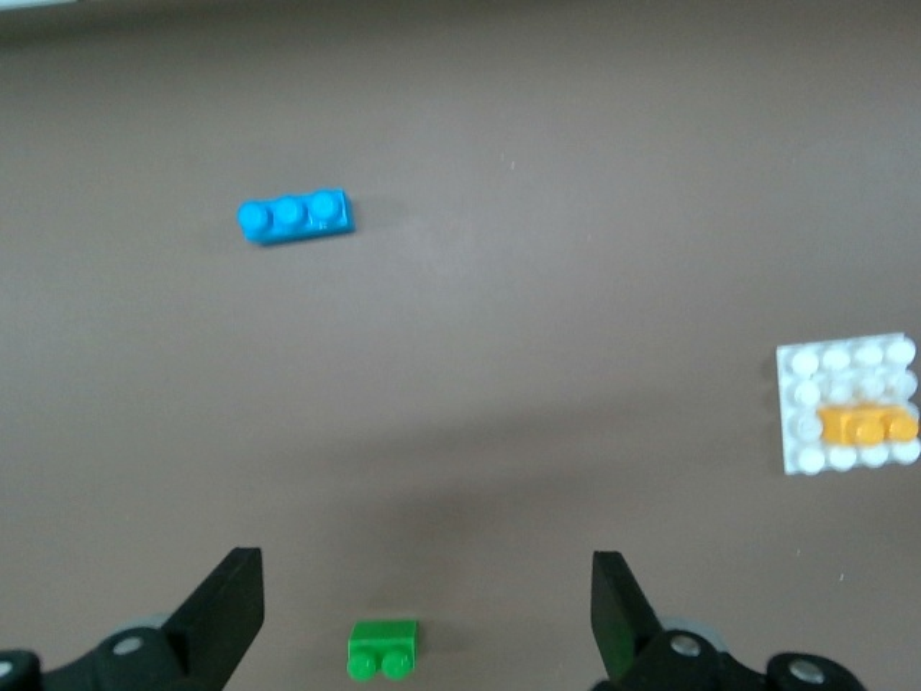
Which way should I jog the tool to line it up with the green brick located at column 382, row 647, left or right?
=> left
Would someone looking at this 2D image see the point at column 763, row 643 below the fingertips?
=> yes
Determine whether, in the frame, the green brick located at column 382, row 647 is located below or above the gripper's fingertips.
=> below
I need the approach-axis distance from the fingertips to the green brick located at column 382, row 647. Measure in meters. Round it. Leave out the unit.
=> 0.34
